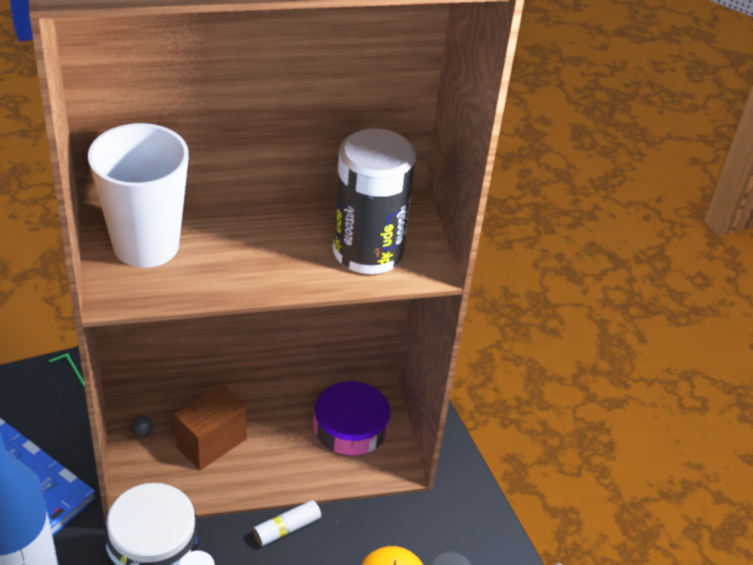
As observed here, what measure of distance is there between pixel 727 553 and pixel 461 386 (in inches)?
22.86

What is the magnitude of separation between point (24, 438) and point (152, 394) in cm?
14.5

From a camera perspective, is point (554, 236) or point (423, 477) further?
point (554, 236)

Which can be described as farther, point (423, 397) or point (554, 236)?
point (554, 236)

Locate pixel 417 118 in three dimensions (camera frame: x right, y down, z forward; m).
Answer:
(0.039, -0.156, 1.132)

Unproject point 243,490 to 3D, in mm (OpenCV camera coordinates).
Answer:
(-143, 223, 1278)

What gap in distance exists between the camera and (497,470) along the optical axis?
221.1 cm

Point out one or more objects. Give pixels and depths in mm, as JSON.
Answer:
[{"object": "battery", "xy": [286, 523], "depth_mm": 1236}, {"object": "ball", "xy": [141, 426], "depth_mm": 1300}]

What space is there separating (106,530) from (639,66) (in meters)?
2.42

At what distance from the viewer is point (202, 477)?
50.59 inches

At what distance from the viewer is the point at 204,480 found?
128.3 cm

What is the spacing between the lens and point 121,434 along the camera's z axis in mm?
1318

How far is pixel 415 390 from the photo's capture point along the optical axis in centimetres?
131.8

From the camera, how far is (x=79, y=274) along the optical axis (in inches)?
41.05

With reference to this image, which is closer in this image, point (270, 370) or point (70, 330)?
point (270, 370)

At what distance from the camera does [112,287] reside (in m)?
1.05

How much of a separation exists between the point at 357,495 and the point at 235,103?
455 millimetres

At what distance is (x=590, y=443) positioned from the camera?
7.459 feet
